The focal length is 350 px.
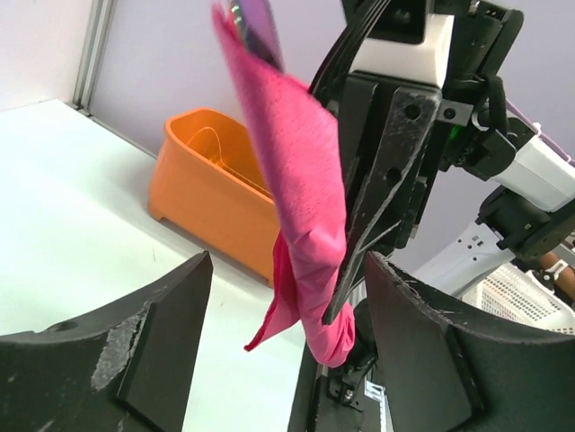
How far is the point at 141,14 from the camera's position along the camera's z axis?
72.9 cm

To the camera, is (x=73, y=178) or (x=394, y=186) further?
(x=73, y=178)

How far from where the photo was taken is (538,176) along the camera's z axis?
1.216 ft

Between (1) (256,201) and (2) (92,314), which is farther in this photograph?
(1) (256,201)

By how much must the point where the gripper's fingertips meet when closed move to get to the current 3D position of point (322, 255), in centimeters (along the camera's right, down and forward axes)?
(1.5, -0.3, -0.8)

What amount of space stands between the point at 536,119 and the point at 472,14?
628 mm

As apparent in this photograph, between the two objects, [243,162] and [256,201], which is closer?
[256,201]

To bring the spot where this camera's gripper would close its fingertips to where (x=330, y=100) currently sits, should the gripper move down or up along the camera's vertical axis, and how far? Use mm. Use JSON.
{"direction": "up", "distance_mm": 79}

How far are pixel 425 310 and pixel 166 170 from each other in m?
0.58

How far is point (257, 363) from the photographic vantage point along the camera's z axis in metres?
0.54

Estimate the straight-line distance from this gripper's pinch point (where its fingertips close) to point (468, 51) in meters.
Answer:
0.19

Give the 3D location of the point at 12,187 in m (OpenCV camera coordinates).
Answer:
(-0.438, -0.049, 0.546)

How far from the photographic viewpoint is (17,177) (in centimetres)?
56.6

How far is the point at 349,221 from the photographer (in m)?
0.18

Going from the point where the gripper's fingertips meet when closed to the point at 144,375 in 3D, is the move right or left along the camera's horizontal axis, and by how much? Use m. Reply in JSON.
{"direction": "left", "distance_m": 0.033}

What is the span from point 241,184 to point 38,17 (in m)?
0.48

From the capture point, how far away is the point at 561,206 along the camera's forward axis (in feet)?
1.39

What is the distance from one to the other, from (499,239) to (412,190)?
0.34 metres

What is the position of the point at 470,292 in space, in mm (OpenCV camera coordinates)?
(475, 196, 921)

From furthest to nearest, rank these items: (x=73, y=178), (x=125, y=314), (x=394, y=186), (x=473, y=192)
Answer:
(x=473, y=192)
(x=73, y=178)
(x=394, y=186)
(x=125, y=314)

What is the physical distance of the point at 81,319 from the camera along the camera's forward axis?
7.9 cm

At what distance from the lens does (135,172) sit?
0.73 metres

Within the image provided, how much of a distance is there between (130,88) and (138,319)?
86.8 centimetres

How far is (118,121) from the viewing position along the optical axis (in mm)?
857

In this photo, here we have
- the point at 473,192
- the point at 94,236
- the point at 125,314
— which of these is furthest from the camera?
the point at 473,192

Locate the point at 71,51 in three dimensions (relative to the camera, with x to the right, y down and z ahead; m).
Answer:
(-0.466, -0.354, 0.738)

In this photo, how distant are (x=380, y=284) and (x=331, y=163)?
0.05 meters
